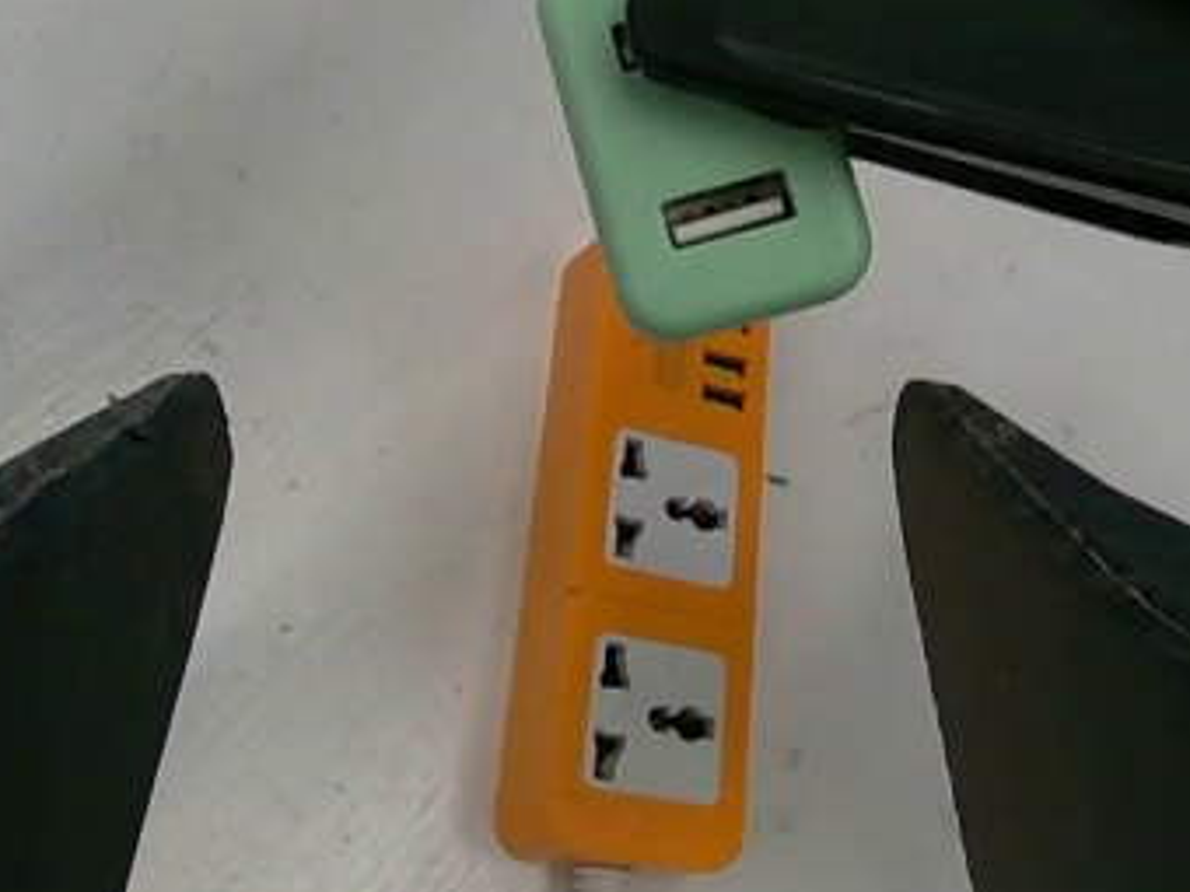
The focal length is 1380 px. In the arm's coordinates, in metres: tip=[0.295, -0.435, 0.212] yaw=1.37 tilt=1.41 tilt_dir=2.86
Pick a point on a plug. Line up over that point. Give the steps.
Plug: pixel (708, 155)
Going straight down, the gripper lands at: (554, 412)
Offset right in the image ≈ 0.001 m
Offset up in the image ≈ 0.015 m
Image right, in the arm's axes = (cos(yaw), sin(yaw)) = (cos(1.37), sin(1.37)) = (0.199, 0.980)
Image up, in the arm's axes = (-sin(yaw), cos(yaw)) = (-0.980, 0.199)
Move = offset right × image right + offset up × image up = 0.001 × (0.199, 0.980) + 0.015 × (-0.980, 0.199) = (-0.015, 0.004) m
Target = tip + move = (0.295, -0.435) + (-0.015, 0.004) = (0.280, -0.431) m
Distance to move = √((-0.015)² + 0.004²) = 0.016 m
Lined up already (within 0.02 m)? 0.016 < 0.02, so yes
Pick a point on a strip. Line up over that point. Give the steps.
Strip: pixel (638, 599)
Going straight down, the gripper lands at: (554, 412)
Offset right in the image ≈ 0.088 m
Offset up in the image ≈ 0.027 m, ignoring height (the point only appears below the landing spot because of the viewpoint)
Image right, in the arm's axes = (cos(yaw), sin(yaw)) = (cos(1.37), sin(1.37)) = (0.199, 0.980)
Image up, in the arm's axes = (-sin(yaw), cos(yaw)) = (-0.980, 0.199)
Move = offset right × image right + offset up × image up = 0.088 × (0.199, 0.980) + 0.027 × (-0.980, 0.199) = (-0.009, 0.092) m
Target = tip + move = (0.295, -0.435) + (-0.009, 0.092) = (0.286, -0.343) m
Distance to move = √((-0.009)² + 0.092²) = 0.092 m
Lined up already (within 0.02 m)? 0.092 ≥ 0.02, so no
